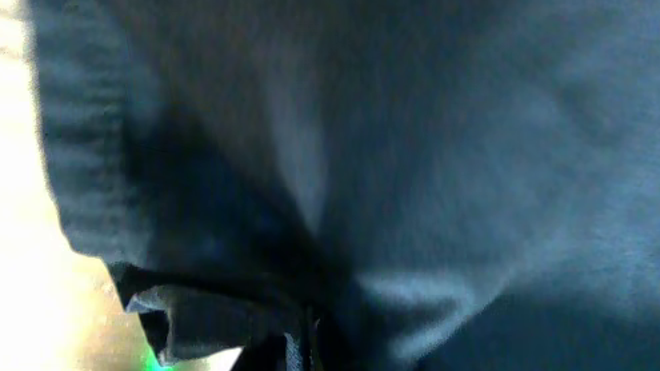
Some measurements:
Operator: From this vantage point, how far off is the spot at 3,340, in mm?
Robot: About 144mm from the camera.
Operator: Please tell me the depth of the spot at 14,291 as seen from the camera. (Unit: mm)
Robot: About 122mm from the camera.
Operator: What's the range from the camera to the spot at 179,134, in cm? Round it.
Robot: 10cm from the camera.
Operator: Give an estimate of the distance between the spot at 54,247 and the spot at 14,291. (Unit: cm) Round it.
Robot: approx 3cm
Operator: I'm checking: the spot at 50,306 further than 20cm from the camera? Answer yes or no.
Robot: no
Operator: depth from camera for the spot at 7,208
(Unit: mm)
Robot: The spot at 7,208 sits about 96mm away.
